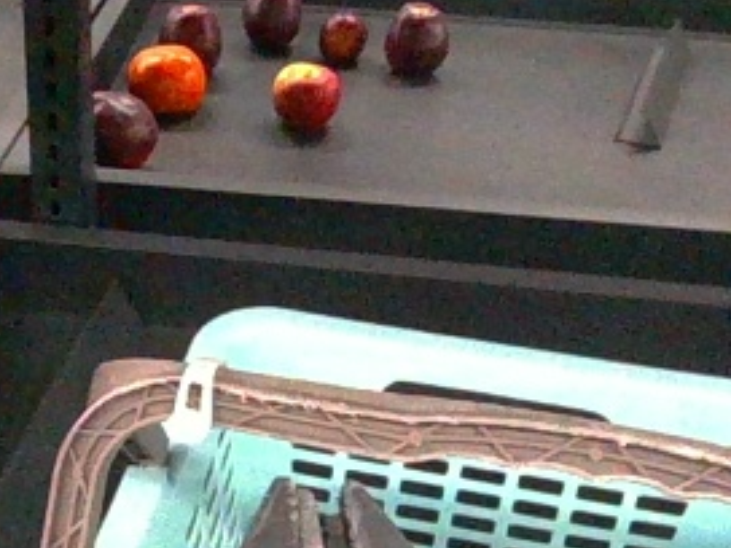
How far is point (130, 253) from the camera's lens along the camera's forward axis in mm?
809

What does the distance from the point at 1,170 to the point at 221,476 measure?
495mm

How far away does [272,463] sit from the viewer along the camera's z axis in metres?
0.511

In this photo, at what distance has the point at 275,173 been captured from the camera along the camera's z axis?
43.09 inches

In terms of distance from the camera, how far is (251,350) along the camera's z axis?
502 millimetres

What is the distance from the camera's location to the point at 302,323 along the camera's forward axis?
1.661 ft

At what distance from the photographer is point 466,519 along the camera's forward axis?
0.540m

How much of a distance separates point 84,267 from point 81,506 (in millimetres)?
541

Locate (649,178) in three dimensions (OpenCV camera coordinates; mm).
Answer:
(292, -99, 1169)

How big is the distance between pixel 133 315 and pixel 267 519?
0.756m

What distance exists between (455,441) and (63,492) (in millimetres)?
110

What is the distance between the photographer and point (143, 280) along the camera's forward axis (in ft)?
2.681

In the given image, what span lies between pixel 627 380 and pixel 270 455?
0.166 metres

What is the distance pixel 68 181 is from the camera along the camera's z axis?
810 millimetres

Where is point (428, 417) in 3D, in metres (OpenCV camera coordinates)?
(0.016, 0.037, 0.282)

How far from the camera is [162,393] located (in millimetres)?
290

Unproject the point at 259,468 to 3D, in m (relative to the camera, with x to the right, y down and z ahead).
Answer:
(-0.051, 0.094, 0.514)
